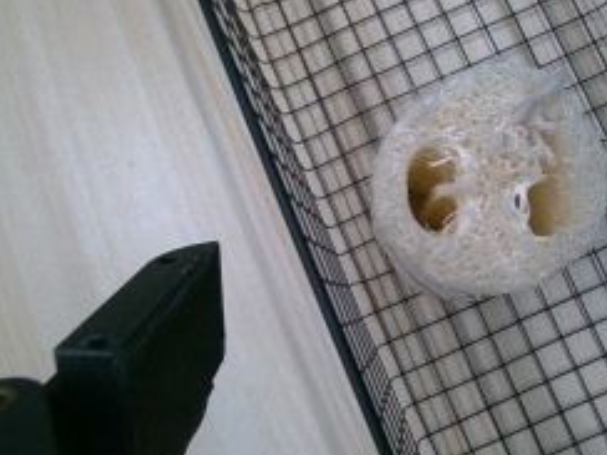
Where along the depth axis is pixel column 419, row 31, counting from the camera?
23.0 centimeters.
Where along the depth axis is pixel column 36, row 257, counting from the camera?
25.3 centimeters.
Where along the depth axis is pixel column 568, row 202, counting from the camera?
13.6 centimeters.
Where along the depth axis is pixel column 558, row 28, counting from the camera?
22.0 centimeters.
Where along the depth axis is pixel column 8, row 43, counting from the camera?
27.1 centimeters.
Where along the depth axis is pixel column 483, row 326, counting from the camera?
21.1 centimeters.
